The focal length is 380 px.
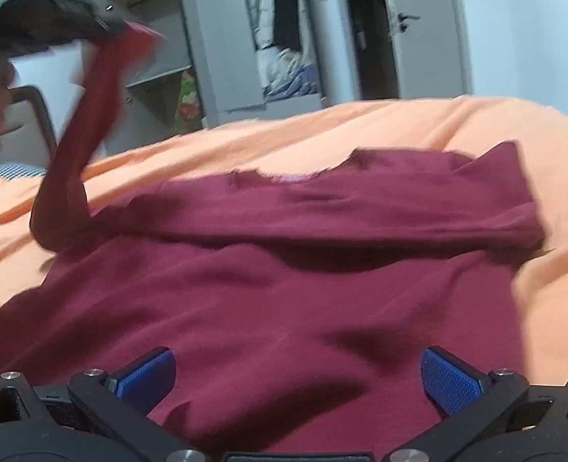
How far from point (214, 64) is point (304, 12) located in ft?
2.728

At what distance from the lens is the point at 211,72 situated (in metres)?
2.882

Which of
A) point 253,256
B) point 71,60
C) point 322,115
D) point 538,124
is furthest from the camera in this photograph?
point 71,60

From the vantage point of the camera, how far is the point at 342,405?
0.147 meters

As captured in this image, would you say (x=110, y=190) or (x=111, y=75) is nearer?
(x=111, y=75)

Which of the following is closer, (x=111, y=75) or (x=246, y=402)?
(x=246, y=402)

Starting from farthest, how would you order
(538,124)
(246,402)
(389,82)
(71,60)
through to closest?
(389,82) > (71,60) > (538,124) > (246,402)

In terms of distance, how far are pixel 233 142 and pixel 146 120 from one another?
126.09 inches

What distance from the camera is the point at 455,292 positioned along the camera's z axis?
187 mm

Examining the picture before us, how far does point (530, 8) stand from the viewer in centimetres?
185.2

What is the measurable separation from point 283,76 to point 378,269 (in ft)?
9.419

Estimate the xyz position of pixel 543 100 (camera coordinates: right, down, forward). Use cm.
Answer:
(176.0, -93.6, 204.9)

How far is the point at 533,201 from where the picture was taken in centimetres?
24.6

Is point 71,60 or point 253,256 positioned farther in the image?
point 71,60

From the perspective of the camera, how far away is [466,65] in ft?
8.194

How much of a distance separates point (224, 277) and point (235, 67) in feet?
9.613

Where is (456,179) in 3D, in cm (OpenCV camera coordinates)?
(15.7, -4.9, 32.0)

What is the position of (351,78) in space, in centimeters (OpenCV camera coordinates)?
(51.1, -117.8, 272.0)

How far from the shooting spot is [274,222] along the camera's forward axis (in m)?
0.299

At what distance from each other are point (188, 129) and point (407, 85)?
1.966 meters

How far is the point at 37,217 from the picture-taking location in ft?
1.074

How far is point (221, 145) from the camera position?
0.593m

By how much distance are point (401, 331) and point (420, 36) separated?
8.208 feet
